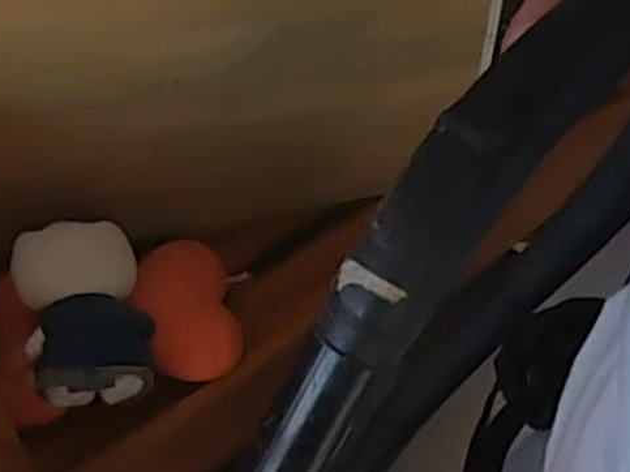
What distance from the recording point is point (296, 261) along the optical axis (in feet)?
3.393

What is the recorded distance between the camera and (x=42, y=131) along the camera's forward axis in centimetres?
92.6

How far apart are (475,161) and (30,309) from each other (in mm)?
699

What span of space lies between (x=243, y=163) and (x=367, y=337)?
0.793 meters

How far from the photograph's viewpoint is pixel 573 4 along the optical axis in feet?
0.951

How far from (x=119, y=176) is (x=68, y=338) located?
0.737 feet

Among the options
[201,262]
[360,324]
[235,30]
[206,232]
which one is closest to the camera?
[360,324]

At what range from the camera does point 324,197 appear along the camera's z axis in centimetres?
111.4

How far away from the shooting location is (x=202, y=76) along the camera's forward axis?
3.047 ft

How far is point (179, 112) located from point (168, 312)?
0.229 meters

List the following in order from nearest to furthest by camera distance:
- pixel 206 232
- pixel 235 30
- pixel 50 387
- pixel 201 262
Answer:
pixel 50 387
pixel 235 30
pixel 201 262
pixel 206 232

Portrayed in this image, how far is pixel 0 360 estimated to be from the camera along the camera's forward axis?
88.3 centimetres

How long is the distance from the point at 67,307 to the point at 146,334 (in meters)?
0.088

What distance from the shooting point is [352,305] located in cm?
26.7

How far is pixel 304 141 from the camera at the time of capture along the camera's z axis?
41.17 inches

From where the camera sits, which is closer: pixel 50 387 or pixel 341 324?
pixel 341 324

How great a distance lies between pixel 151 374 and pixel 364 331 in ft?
2.088

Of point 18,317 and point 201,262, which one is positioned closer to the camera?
point 18,317

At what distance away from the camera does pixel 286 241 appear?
1.139 metres

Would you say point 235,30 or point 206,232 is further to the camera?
point 206,232

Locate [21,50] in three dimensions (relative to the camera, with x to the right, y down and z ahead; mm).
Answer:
(-295, -187, 840)

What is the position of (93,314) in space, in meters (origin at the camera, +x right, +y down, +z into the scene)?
(-0.232, 0.083, 0.875)

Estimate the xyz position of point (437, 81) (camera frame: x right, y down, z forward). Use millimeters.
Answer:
(154, -193, 1044)
